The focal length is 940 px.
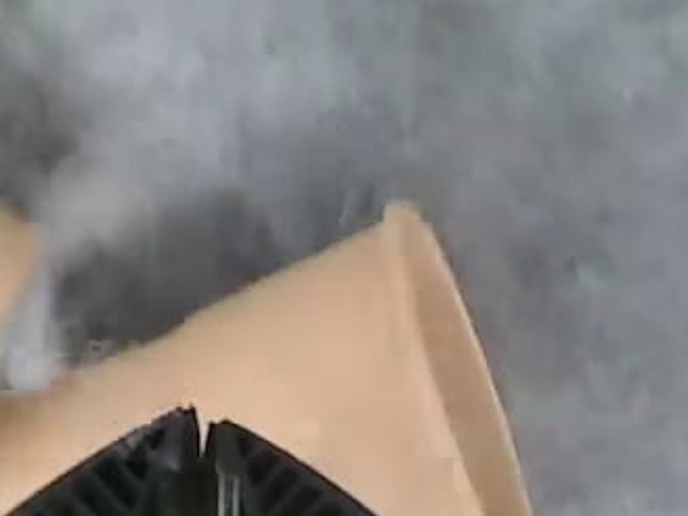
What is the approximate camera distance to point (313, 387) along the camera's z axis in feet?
0.487

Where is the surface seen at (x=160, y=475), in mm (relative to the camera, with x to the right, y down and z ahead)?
(-22, 27, 114)

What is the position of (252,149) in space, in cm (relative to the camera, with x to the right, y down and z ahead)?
(-1.7, -2.1, 17.9)

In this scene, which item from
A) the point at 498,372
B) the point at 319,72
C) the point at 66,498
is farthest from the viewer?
the point at 498,372

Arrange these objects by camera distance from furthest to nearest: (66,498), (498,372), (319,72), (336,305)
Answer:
(498,372)
(319,72)
(336,305)
(66,498)

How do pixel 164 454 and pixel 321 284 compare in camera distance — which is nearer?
pixel 164 454

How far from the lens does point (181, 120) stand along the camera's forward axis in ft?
0.580

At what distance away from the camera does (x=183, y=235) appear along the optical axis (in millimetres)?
186

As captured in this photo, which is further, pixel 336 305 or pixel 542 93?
pixel 542 93

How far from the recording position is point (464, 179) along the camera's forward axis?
182mm

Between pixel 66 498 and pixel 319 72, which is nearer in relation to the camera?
pixel 66 498

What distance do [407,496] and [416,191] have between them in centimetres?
6.4

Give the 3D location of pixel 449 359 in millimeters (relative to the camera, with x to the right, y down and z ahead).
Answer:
(20, 19, 179)

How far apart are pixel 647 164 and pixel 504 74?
3.2 cm

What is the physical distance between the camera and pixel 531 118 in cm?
17.8

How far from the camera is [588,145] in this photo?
0.180m

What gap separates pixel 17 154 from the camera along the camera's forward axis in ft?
0.586

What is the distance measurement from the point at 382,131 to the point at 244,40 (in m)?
0.030

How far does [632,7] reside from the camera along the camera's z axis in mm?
170

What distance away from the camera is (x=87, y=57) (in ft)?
0.563

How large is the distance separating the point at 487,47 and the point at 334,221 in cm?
4.3

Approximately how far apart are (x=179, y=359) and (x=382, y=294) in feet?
0.128
